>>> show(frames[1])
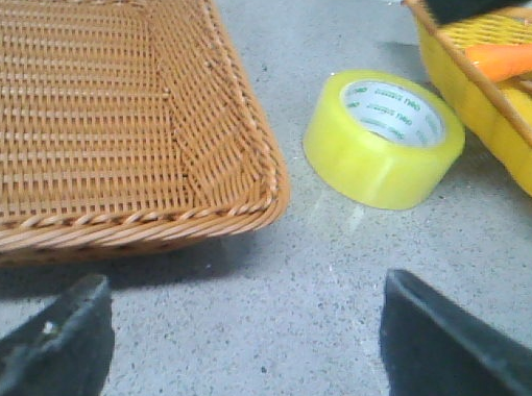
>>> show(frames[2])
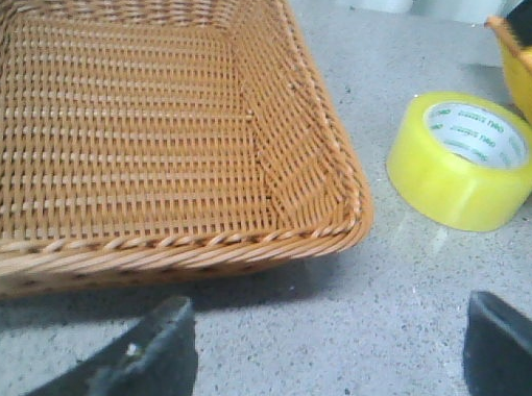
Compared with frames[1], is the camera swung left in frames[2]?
yes
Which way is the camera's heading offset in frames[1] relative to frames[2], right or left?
right
